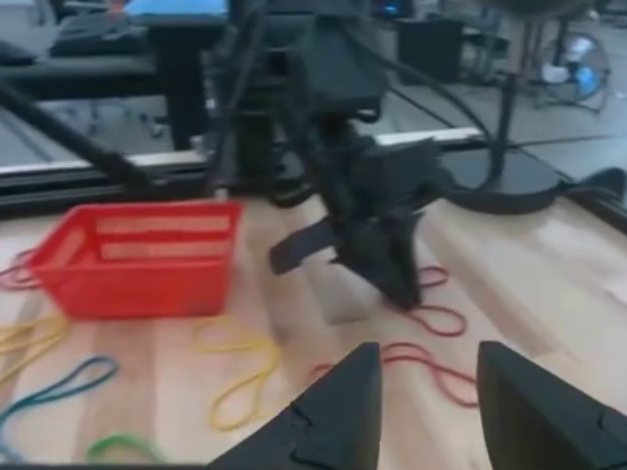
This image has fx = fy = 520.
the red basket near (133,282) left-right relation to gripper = Left.
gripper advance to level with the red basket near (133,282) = 27 centimetres.
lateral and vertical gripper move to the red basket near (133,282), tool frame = 20 centimetres left, 9 centimetres down.
